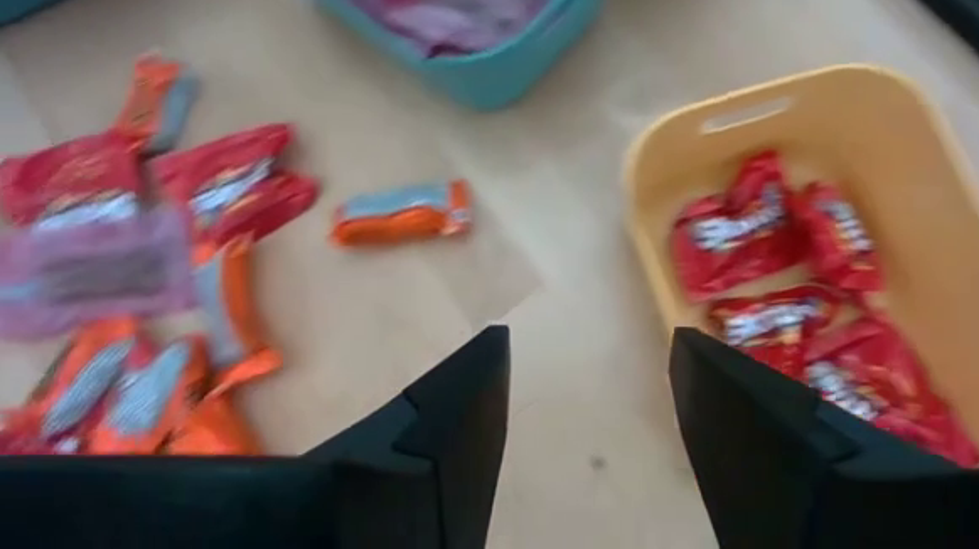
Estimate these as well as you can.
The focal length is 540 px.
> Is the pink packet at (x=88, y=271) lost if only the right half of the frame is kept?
yes
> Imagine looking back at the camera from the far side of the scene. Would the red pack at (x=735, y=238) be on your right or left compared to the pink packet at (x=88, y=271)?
left
